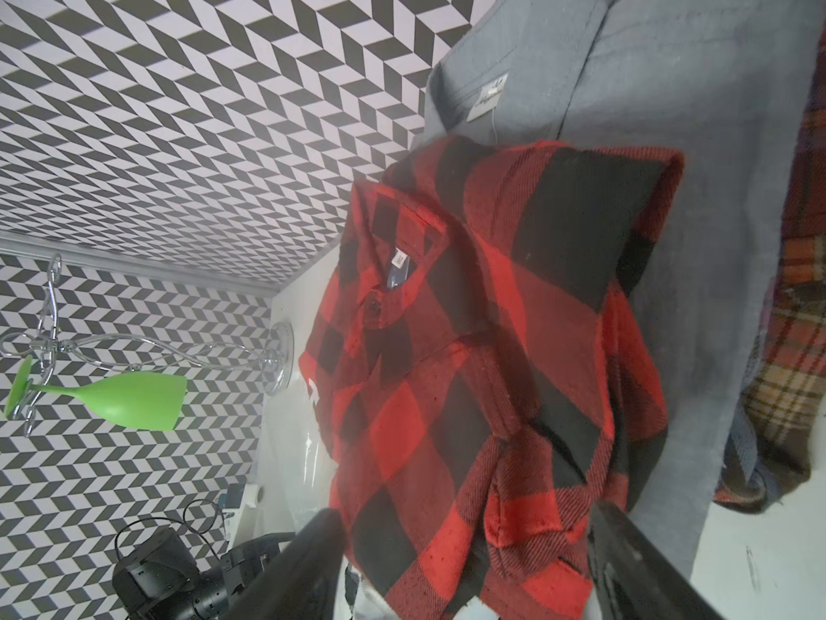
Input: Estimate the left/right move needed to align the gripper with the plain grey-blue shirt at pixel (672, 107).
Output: 7.9 cm to the right
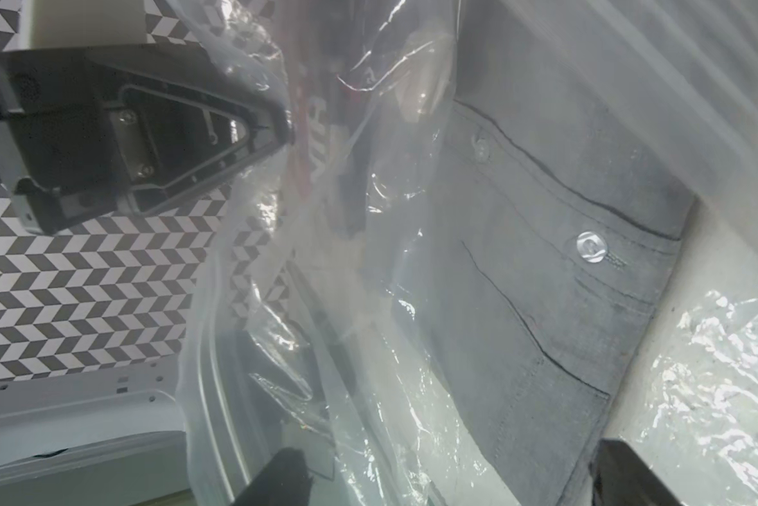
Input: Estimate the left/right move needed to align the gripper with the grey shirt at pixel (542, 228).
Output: 5.8 cm to the right
